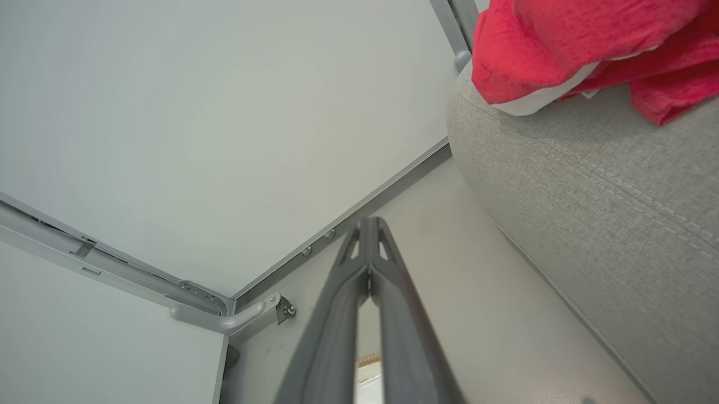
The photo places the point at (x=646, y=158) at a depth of 16.3 cm.
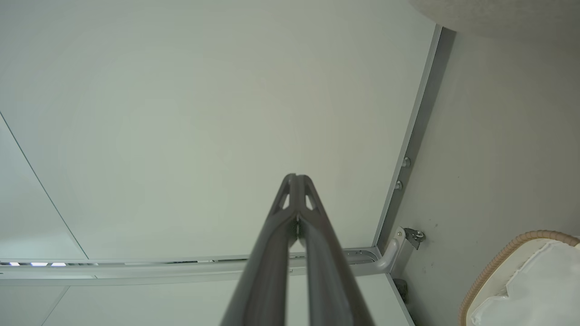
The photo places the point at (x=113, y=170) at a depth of 65.6 cm.
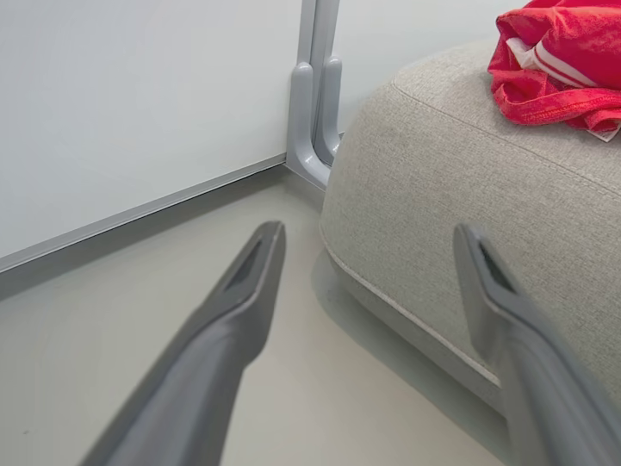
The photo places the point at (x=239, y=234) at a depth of 69.8 cm.
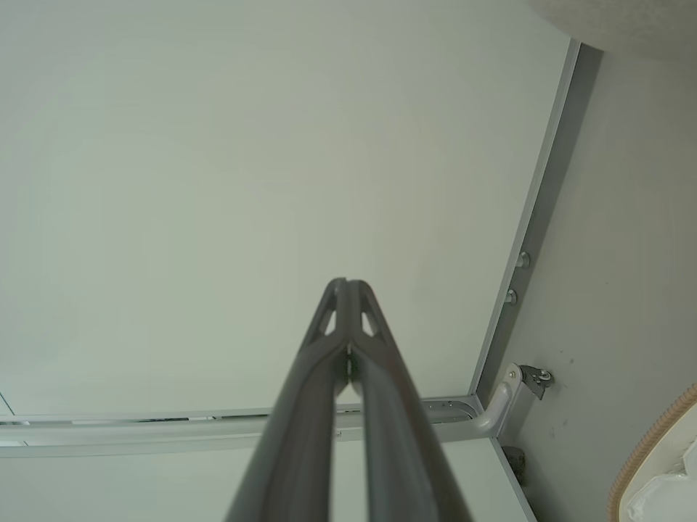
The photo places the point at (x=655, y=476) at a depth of 38.5 cm.
